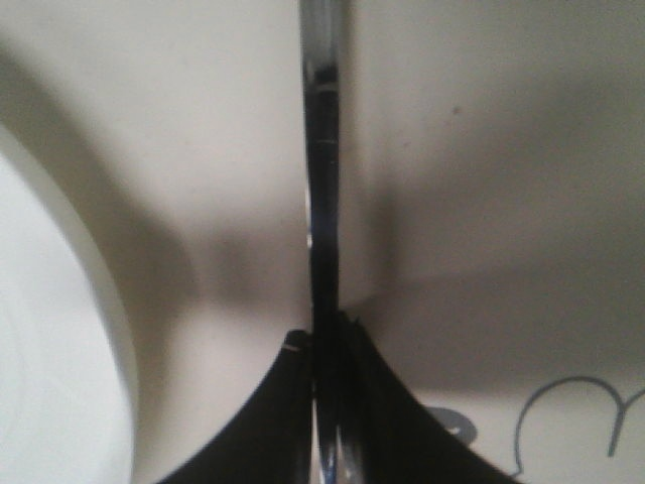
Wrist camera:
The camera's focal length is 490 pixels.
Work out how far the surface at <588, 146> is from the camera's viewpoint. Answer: 10.9 centimeters
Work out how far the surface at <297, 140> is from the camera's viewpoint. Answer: 11.5 centimeters
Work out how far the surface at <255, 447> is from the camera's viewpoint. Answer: 7.0 centimeters
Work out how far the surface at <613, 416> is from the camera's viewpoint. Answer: 12.8 centimeters
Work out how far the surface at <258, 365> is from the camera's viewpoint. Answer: 13.4 centimeters
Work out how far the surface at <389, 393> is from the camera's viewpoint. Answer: 8.5 centimeters
